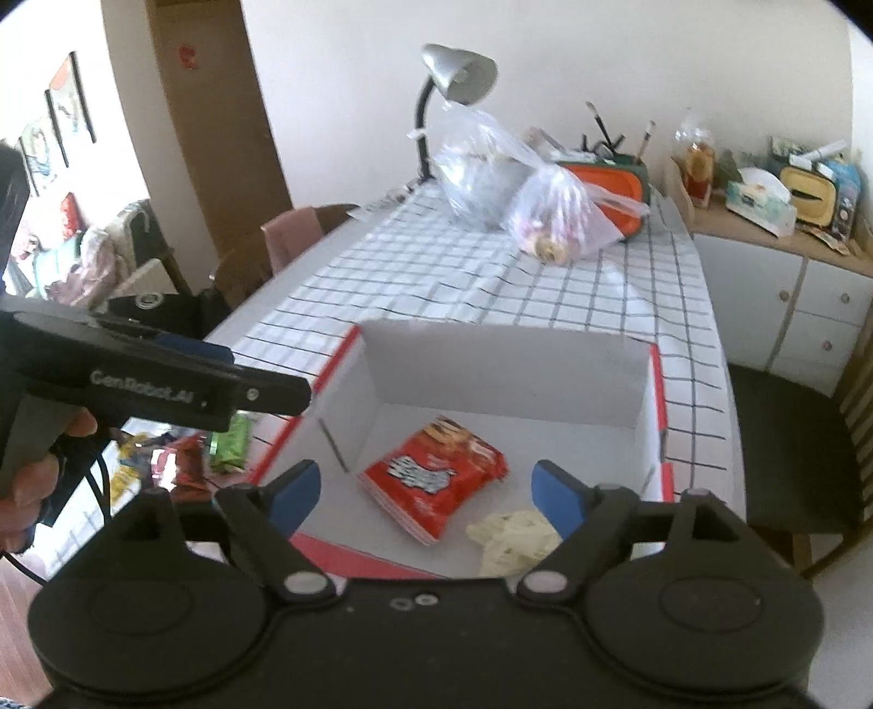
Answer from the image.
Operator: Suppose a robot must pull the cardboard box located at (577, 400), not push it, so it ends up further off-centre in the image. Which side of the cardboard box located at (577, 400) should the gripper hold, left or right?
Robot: right
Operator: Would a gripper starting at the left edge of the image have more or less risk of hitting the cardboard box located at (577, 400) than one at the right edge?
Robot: less
